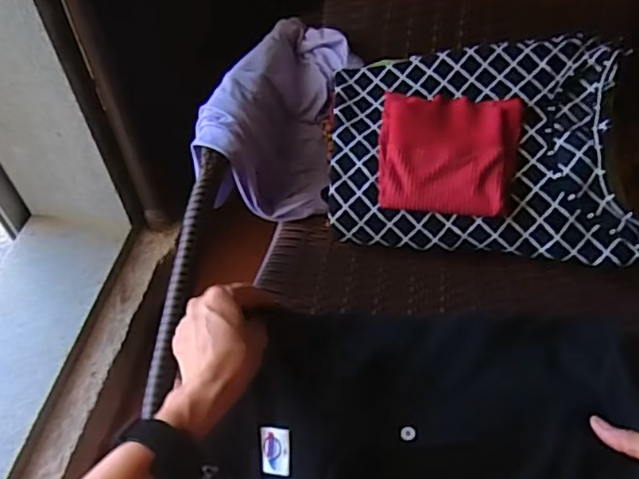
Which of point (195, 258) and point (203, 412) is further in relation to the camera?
point (195, 258)

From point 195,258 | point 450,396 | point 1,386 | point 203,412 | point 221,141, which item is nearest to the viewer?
point 203,412

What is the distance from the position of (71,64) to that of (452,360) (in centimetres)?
68.2

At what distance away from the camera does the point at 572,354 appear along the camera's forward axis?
20.75 inches

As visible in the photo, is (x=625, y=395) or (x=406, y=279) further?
(x=406, y=279)

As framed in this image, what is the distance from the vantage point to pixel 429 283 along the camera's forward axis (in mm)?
663

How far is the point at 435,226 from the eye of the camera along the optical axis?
66.3 cm

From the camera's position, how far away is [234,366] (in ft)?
1.45

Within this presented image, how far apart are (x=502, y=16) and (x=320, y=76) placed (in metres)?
0.28

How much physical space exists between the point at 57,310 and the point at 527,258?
72.8 centimetres

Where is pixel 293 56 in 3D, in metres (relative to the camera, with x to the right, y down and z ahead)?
(-0.039, -0.279, 0.909)

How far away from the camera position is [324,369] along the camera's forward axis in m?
0.52

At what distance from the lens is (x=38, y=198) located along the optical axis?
1.08 meters

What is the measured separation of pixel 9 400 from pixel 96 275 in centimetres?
23.9

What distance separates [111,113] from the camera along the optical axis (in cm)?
93.1

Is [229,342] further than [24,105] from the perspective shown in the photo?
No

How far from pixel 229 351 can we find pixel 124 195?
670 millimetres

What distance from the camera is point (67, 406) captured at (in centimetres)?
88.3

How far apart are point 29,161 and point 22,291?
0.728 ft

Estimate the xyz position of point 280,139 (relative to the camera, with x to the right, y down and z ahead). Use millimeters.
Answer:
(-52, -135, 808)

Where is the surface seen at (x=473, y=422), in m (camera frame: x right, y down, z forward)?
(0.127, 0.152, 0.496)

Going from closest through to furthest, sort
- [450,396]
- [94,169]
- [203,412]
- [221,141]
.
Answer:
1. [203,412]
2. [450,396]
3. [221,141]
4. [94,169]

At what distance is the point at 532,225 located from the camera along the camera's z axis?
2.107 feet
